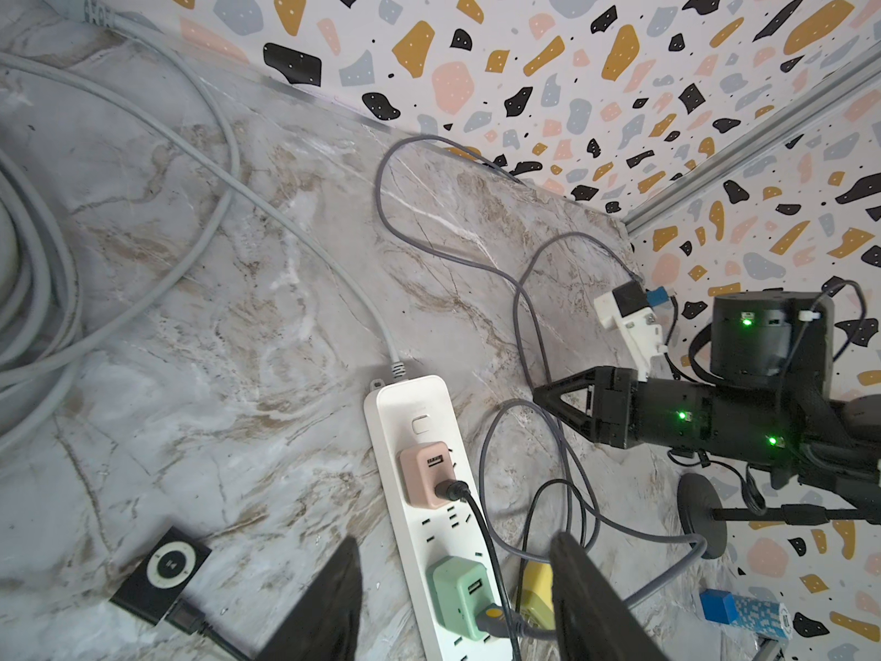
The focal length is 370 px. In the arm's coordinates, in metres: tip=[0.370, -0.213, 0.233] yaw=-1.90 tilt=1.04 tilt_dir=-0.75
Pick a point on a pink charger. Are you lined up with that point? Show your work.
Pink charger: pixel (424, 472)
Going straight down, the gripper lands at: (276, 540)
Offset right in the picture ~ 0.073 m
Offset up in the picture ~ 0.040 m
Picture right, in the arm's axes = (cos(yaw), sin(yaw)) = (cos(-1.90), sin(-1.90)) = (-0.323, -0.946)
Picture up, in the arm's axes = (-sin(yaw), cos(yaw)) = (0.946, -0.323)
Move = offset right * picture right + offset up * picture up = 0.073 * (-0.323, -0.946) + 0.040 * (0.946, -0.323) = (0.014, -0.082) m
Target = tip + move = (0.370, -0.213) + (0.014, -0.082) = (0.384, -0.295) m
Length of the move = sqrt(0.014**2 + (-0.082)**2) = 0.083 m
Lined up (within 0.02 m)? 0.083 >= 0.02, so no
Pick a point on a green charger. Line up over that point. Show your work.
Green charger: pixel (457, 590)
Going straight down, the gripper lands at: (276, 540)
Offset right in the picture ~ 0.110 m
Offset up in the picture ~ -0.029 m
Picture right, in the arm's axes = (cos(yaw), sin(yaw)) = (cos(-1.90), sin(-1.90)) = (-0.323, -0.946)
Picture up, in the arm's axes = (-sin(yaw), cos(yaw)) = (0.946, -0.323)
Move = offset right * picture right + offset up * picture up = 0.110 * (-0.323, -0.946) + (-0.029) * (0.946, -0.323) = (-0.063, -0.095) m
Target = tip + move = (0.370, -0.213) + (-0.063, -0.095) = (0.307, -0.308) m
Length of the move = sqrt((-0.063)**2 + (-0.095)**2) = 0.114 m
Lined up to begin with (within 0.02 m)? 0.114 >= 0.02, so no
